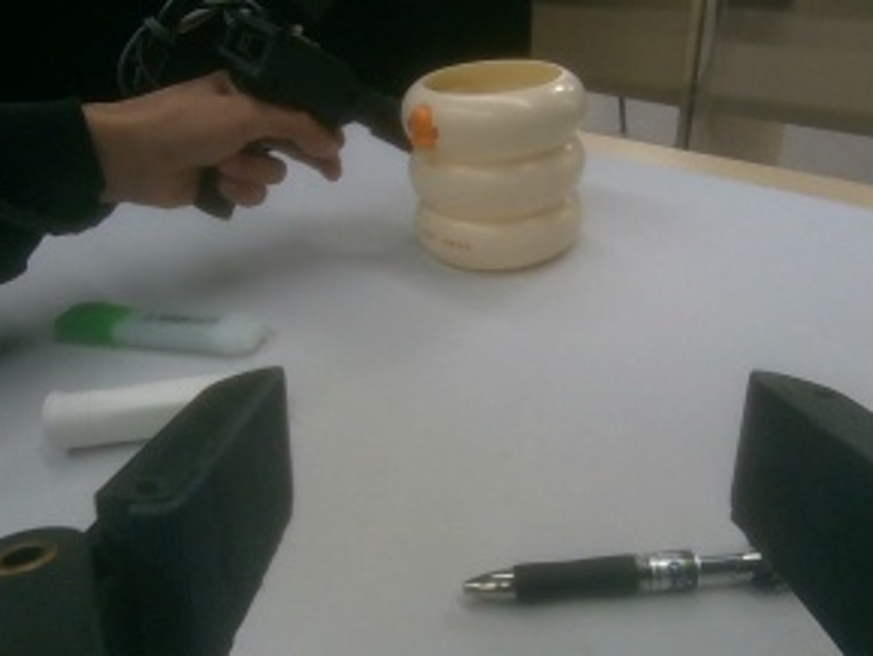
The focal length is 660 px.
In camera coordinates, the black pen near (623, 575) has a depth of 20.4 centimetres.
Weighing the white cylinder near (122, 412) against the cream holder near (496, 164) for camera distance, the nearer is the white cylinder.
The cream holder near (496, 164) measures 9.7 centimetres across.
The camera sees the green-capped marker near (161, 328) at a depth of 34.5 centimetres.
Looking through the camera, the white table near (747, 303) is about 34.0 centimetres away.
